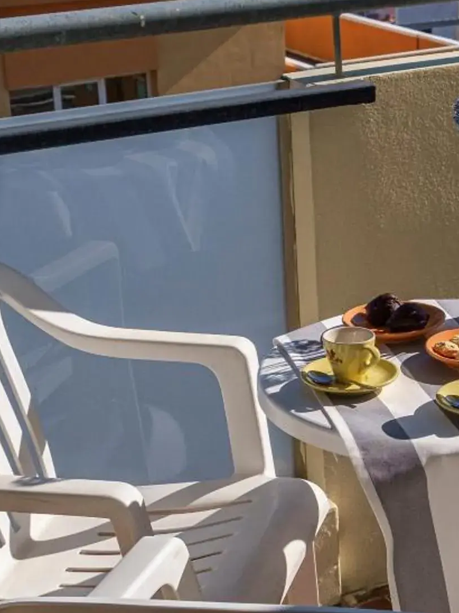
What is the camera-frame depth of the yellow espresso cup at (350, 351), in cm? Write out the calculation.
Edge pixels: (349, 325), (349, 384)
Physical size parallel to the image plane ≈ 9.0 cm
Size in pixels = 384 − 325 = 59 px
Focal length ≈ 1340 px
Depth = focal length × physical size ÷ size in pixels = 1340 × 9.0 ÷ 59 = 204.4 cm
